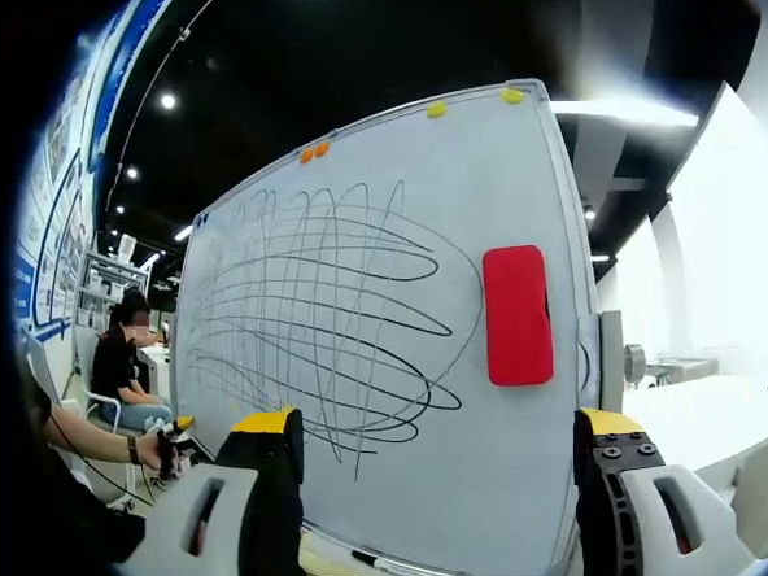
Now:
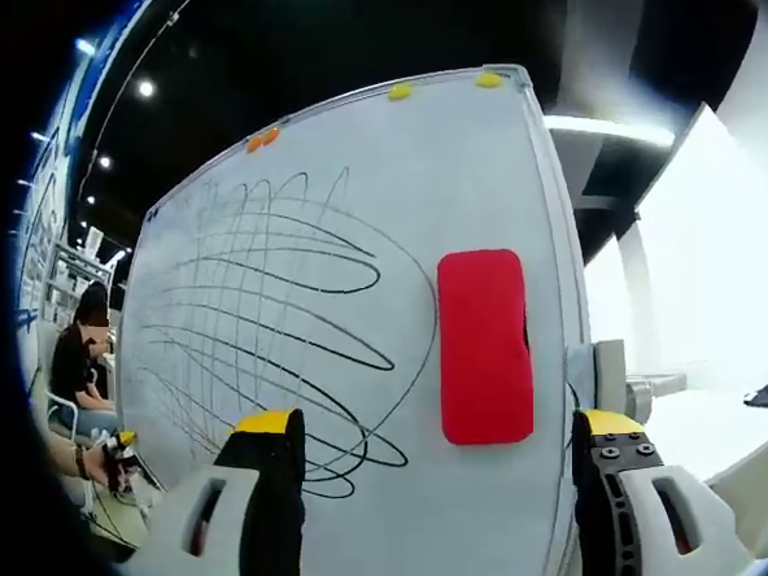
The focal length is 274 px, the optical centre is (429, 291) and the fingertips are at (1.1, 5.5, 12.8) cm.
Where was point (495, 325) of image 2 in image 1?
[524, 302]
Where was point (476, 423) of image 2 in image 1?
[513, 371]
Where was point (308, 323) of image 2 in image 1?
[381, 304]
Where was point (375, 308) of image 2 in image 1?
[435, 290]
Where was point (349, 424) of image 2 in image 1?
[416, 379]
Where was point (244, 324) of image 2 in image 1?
[321, 309]
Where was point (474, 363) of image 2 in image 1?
[510, 329]
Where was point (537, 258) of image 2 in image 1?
[555, 250]
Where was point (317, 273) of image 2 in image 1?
[386, 265]
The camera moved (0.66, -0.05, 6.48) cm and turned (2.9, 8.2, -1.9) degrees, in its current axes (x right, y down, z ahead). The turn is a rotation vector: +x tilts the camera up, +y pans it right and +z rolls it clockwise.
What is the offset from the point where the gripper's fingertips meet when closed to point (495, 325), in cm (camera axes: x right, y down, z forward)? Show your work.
In image 1: (524, 302)
Lens distortion: too large to triangulate
Estimated depth ~ 15.0 cm
Right of the camera = (x - centre x) * depth / focal length = (495 - 429) * 15.0 / 274 = 3.6 cm
Down from the camera = (y - centre y) * depth / focal length = (325 - 291) * 15.0 / 274 = 1.9 cm
From the fingertips = (right, down, depth) - fingertips = (3.6, 1.9, 15.0) - (1.1, 5.5, 12.8) = (2.5, -3.6, 2.2) cm
Would closing now pinch that exact spot? no
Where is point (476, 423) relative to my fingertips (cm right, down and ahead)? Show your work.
In image 1: (513, 371)
Lens distortion: too large to triangulate
Estimated depth ~ 13.7 cm
Right of the camera ~ 2.6 cm
Down from the camera ~ 7.3 cm
From the fingertips = (right, down, depth) - fingertips = (2.6, 7.3, 13.7) - (1.1, 5.5, 12.8) = (1.5, 1.8, 0.9) cm
Would closing now pinch that exact spot? maybe
